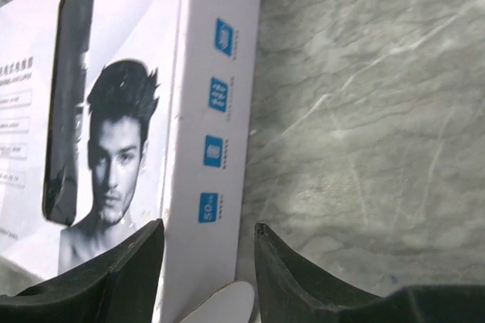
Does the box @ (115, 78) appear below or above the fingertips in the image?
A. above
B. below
A
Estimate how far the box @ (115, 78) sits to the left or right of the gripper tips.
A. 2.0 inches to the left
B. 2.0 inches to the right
A
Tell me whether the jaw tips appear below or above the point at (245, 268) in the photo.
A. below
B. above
B
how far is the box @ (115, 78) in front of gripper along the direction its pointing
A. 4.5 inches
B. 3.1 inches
B
